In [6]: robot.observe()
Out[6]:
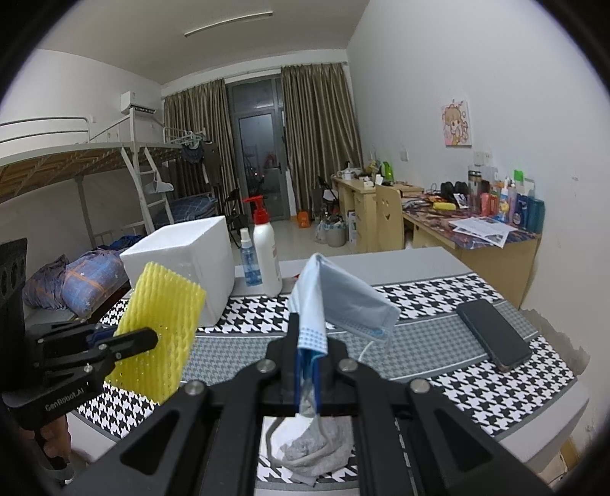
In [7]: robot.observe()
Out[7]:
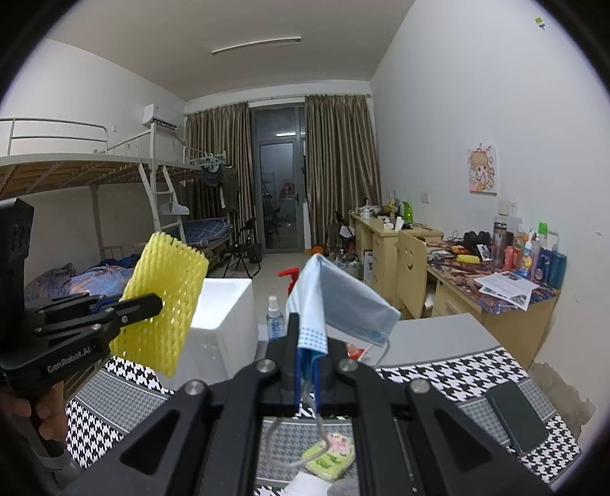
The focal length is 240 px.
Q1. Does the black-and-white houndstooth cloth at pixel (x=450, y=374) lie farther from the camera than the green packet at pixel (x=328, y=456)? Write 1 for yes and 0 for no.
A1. 1

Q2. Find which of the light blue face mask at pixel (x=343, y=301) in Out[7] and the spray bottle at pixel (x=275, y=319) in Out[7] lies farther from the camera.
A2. The spray bottle, it's more distant.

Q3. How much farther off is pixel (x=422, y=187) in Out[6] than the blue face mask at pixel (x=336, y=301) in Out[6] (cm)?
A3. Roughly 163.3 centimetres farther from the camera.

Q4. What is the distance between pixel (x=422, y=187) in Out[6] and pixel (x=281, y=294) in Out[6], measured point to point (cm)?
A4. Roughly 184.4 centimetres in a straight line.

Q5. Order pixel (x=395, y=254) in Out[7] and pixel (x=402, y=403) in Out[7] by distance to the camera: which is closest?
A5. Pixel (x=402, y=403) in Out[7] is nearer the lens.

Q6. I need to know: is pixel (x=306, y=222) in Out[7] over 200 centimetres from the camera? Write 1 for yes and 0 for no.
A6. 1

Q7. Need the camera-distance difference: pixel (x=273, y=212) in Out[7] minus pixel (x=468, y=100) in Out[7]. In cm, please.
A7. Pixel (x=273, y=212) in Out[7] sits 301.0 centimetres further back.

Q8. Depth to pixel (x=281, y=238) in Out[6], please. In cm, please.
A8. Roughly 322.1 centimetres.

